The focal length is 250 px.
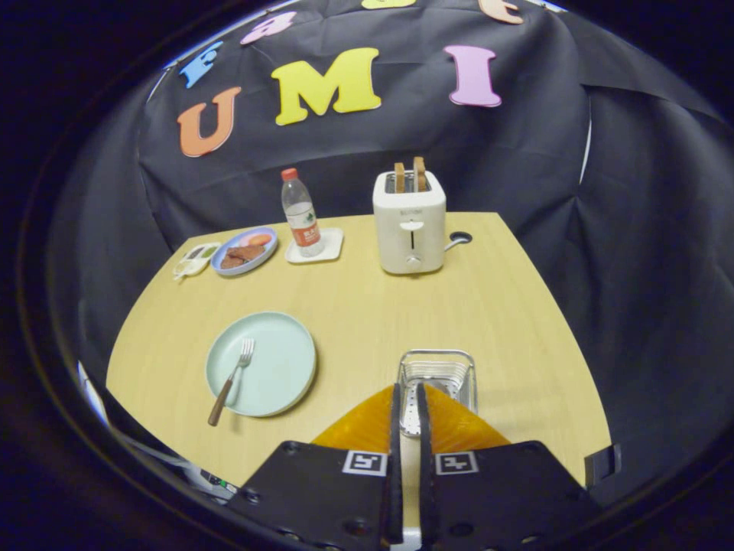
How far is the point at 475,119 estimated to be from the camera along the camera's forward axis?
1.850 ft

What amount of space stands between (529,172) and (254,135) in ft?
3.176

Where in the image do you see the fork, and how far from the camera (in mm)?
(232, 378), 299 mm

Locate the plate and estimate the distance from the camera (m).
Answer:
(277,376), 0.323 m

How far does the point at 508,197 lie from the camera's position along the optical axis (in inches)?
28.40

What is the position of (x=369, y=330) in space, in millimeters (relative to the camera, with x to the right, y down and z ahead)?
(2, 99, 382)

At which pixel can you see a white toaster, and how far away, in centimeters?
[410, 225], 38.8 centimeters

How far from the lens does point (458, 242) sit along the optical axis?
1.782ft

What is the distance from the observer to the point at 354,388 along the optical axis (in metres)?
0.298

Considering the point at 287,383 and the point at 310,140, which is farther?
the point at 310,140

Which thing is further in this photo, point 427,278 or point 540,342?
point 427,278

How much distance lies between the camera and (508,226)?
79.1 centimetres

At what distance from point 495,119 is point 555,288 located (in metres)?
0.815

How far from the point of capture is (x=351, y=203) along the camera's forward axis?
811mm

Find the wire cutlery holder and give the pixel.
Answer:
(437,376)

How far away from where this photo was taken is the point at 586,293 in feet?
2.054

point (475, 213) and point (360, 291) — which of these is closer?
point (360, 291)

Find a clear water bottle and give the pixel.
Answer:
(302,213)

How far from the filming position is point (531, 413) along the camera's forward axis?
207 millimetres

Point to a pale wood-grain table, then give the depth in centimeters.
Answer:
[375, 307], 42.2 centimeters

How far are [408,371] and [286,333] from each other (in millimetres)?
227

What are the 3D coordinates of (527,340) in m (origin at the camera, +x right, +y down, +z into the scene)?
(0.240, 0.115, 0.306)

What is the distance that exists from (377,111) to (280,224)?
0.517m
